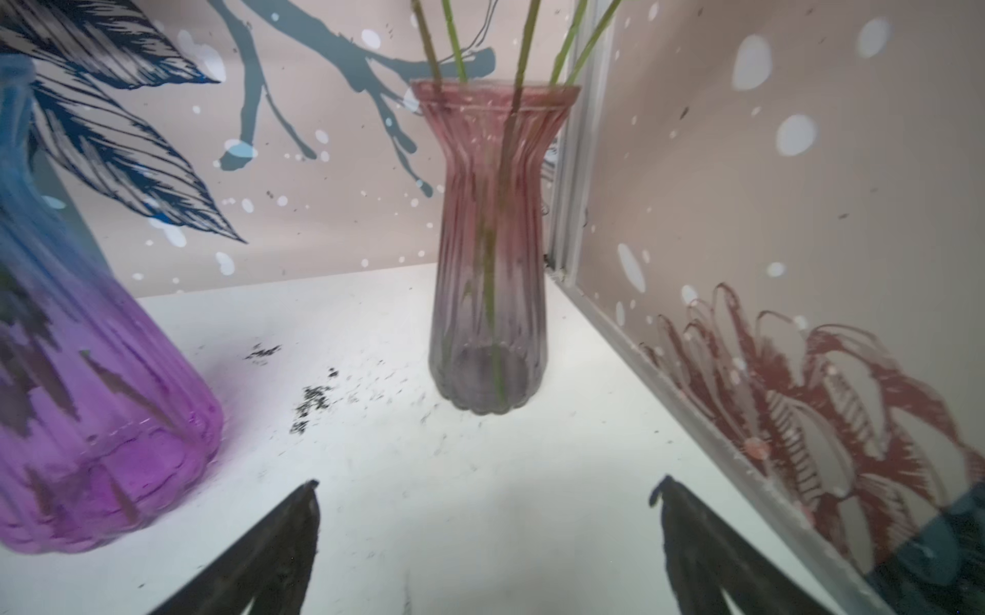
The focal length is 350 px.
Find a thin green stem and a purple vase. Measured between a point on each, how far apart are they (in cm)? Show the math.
Thin green stem: at (449, 20), depth ≈ 38.4 cm
Purple vase: at (494, 133), depth ≈ 18.0 cm
Difference in the image plane ≈ 21.7 cm
Depth difference = 38.4 − 18.0 = 20.4 cm
Distance = √(difference in the image plane² + depth difference²) = √(21.7² + 20.4²) = 29.8 cm
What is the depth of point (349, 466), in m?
0.240
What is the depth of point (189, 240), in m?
0.411
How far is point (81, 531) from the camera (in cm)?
18.2
